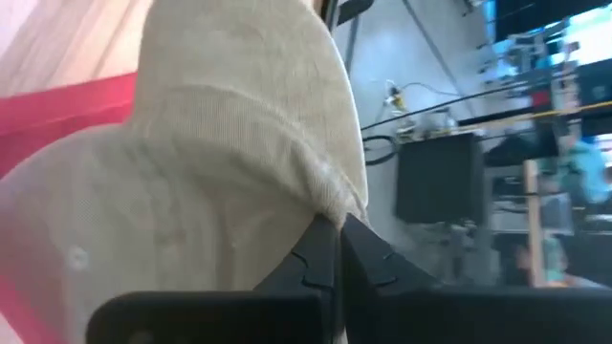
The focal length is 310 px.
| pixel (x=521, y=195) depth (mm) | 2180 |
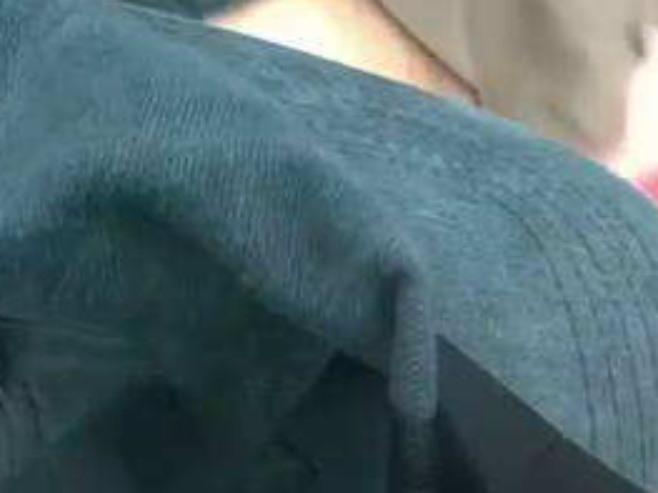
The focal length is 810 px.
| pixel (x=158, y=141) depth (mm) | 119 |
